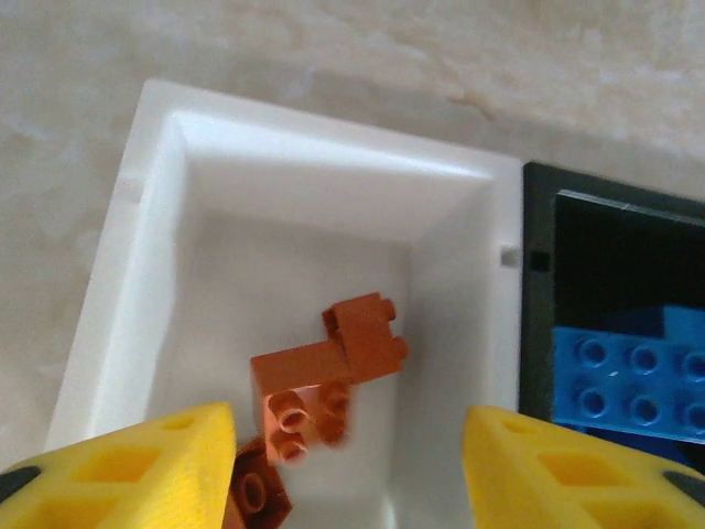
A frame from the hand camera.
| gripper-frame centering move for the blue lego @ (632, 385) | 93 mm to the right; 25 mm down |
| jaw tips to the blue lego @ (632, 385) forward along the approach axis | 41 mm |
